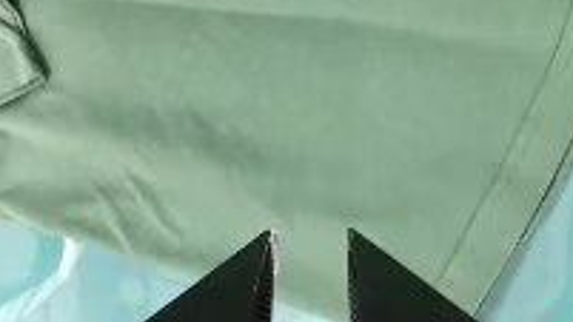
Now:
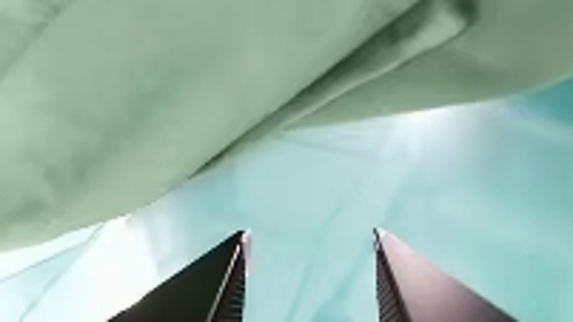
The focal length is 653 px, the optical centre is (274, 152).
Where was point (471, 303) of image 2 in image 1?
on the gripper
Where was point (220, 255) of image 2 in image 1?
on the gripper
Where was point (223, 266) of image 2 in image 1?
on the gripper
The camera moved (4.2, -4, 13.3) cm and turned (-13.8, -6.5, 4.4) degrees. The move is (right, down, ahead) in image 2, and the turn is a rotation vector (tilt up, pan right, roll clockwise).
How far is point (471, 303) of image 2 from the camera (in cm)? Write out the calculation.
In image 1: it moves with the camera, so can't triangulate
Depth ≈ 12.0 cm
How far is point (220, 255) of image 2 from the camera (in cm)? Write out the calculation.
In image 1: it moves with the camera, so can't triangulate
Depth ≈ 15.0 cm
